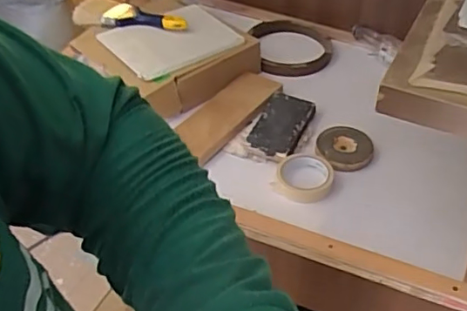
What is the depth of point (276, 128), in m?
0.955
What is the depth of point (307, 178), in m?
0.877
